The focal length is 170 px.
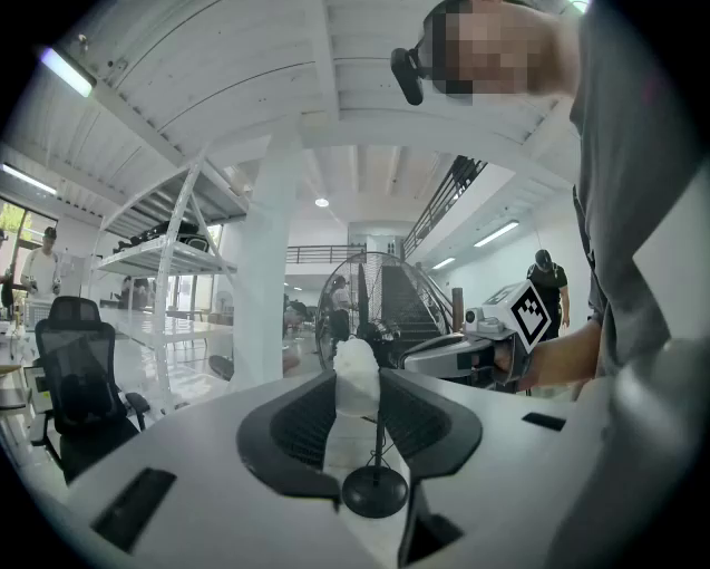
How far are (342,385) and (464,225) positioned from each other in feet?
9.482

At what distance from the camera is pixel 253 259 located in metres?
0.931

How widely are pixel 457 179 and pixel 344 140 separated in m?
2.065

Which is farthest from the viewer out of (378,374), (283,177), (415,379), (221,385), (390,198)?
(390,198)

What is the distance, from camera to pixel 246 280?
0.918m

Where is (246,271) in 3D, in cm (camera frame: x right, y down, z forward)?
(-66.0, -7.8, 92.5)

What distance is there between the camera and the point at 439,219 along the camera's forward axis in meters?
2.879

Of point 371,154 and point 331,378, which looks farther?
point 371,154

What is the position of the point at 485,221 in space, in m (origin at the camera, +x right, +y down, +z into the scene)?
(1.948, -0.944, 2.054)

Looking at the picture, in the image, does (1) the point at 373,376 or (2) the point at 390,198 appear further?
(2) the point at 390,198

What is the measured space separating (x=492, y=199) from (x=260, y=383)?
2.788 m

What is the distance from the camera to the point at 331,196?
461.3cm

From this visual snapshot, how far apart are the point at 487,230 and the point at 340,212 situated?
3.686 meters

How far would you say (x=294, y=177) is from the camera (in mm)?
1114

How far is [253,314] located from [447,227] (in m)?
2.949

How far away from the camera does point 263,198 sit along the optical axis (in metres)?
0.982

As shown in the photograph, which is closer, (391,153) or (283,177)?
(283,177)

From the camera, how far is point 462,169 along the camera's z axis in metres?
2.001

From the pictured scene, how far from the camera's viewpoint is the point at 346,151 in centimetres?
320.3

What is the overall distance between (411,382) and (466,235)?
324.9 cm

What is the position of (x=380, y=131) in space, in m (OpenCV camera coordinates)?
(0.191, -1.158, 0.998)

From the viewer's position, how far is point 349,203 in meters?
4.598

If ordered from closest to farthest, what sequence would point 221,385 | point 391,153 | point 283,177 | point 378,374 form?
1. point 378,374
2. point 221,385
3. point 283,177
4. point 391,153
